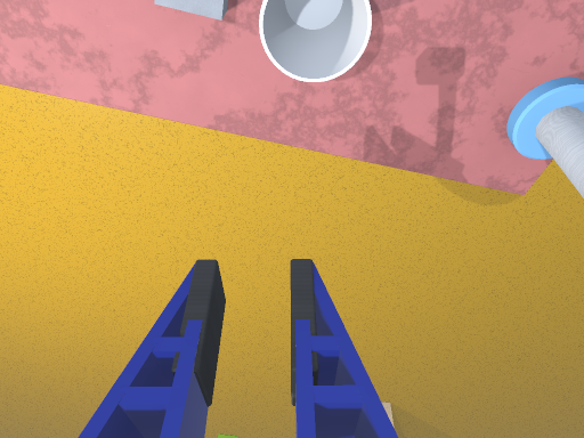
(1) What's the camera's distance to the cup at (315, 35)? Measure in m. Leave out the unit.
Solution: 0.370
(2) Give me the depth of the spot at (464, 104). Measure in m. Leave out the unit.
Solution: 0.429
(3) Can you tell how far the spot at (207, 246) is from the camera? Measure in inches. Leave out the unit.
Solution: 59.9
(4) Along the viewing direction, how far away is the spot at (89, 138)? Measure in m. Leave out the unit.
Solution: 1.209
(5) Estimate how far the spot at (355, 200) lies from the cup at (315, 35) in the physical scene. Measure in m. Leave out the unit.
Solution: 0.995
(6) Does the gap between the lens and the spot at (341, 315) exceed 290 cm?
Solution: No.
